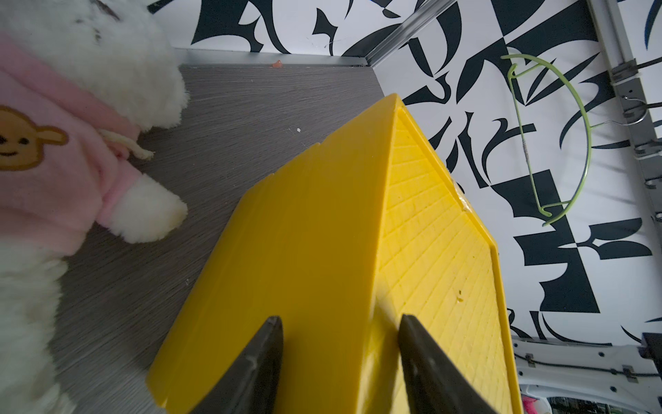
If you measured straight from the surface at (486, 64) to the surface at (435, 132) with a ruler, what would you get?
197 millimetres
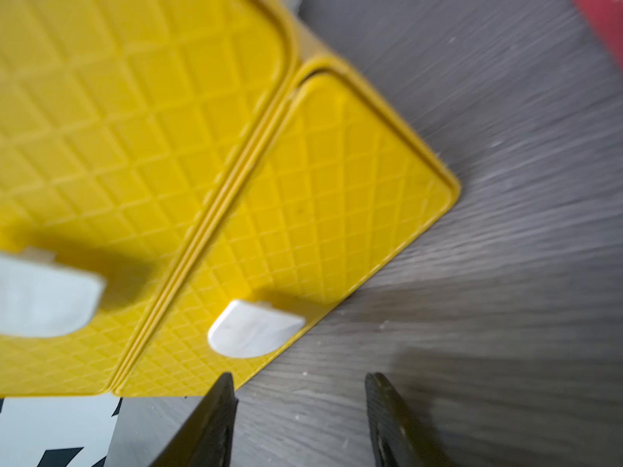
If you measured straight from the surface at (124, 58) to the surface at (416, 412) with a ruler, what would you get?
120 millimetres
